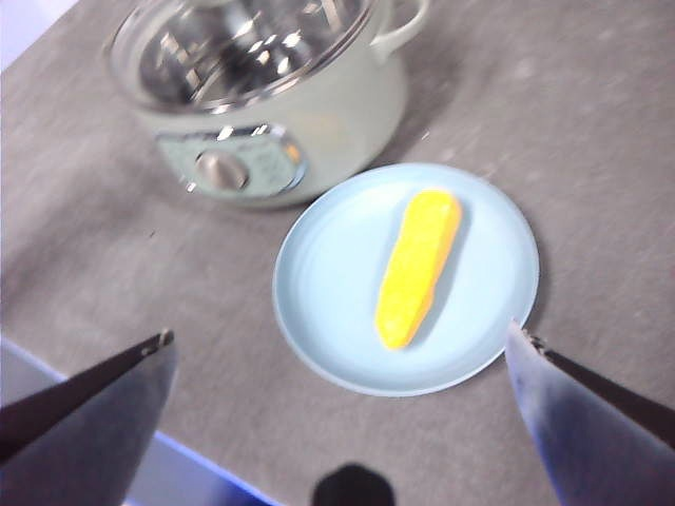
[request] If a loop walks image rows from top to bottom, which of the yellow corn or the lid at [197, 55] does it hit last?
1. the lid 2. the yellow corn
[reply] 2
[request] Claim one: the lid sits left of the yellow corn. Claim two: the lid sits right of the yellow corn. Which claim is false, the first claim or the second claim?
1. the first claim 2. the second claim
[reply] 2
[request] In a horizontally flipped copy of this photo, which side of the yellow corn would the lid be on: left or right?
1. right 2. left
[reply] 1
[request] In pixel coordinates with the origin at the top-left and y increasing downward, which has the smaller y value: the lid or the yellow corn?
1. the lid 2. the yellow corn
[reply] 1
